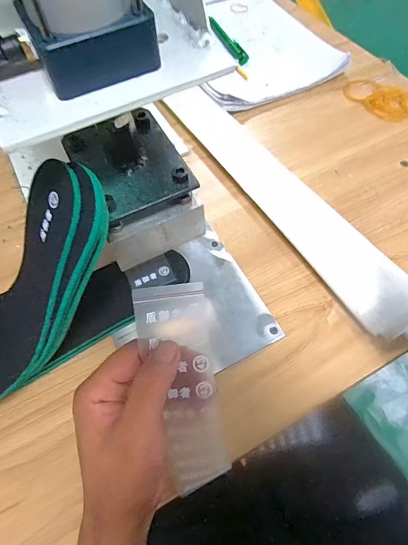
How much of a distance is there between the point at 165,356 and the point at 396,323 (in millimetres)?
225

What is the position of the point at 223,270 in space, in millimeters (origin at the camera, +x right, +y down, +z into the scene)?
(20, -2, 370)

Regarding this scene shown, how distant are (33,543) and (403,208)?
46.8 centimetres

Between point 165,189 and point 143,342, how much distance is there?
113 millimetres

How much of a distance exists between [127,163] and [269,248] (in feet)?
0.60

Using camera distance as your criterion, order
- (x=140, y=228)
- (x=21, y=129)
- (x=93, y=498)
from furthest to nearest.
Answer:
(x=140, y=228) > (x=93, y=498) > (x=21, y=129)

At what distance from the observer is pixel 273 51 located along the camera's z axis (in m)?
0.57

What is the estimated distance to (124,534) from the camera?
207mm

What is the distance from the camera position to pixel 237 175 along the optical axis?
42.6 cm

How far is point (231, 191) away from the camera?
1.411 feet

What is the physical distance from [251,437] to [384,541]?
0.27 meters

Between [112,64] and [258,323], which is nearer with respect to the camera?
[112,64]

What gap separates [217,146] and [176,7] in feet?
0.72

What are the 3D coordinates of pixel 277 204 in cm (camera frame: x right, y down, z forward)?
(8.1, -7.6, 39.9)

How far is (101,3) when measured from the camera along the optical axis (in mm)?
173

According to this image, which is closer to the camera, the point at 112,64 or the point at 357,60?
the point at 112,64

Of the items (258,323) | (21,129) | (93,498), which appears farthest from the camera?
(258,323)

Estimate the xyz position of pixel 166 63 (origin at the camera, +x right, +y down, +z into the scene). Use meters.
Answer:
(-0.022, -0.120, 0.207)

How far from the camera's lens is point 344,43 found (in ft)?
1.79

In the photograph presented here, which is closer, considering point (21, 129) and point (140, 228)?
point (21, 129)

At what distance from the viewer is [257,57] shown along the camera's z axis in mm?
558

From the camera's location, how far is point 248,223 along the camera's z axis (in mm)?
406

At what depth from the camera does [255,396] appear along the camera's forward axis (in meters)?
0.31
